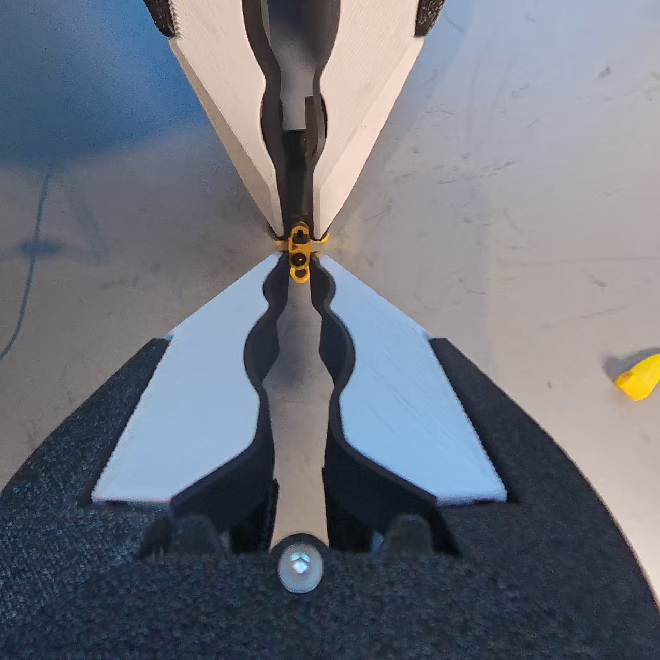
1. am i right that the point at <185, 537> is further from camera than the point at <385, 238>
no
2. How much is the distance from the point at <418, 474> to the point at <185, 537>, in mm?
36
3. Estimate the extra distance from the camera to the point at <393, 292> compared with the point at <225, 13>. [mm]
75
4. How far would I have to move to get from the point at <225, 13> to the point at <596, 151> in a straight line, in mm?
152
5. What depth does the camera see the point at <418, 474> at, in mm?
70
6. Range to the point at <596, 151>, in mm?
169
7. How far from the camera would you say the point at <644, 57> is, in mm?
169
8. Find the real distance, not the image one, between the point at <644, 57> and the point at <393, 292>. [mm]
140
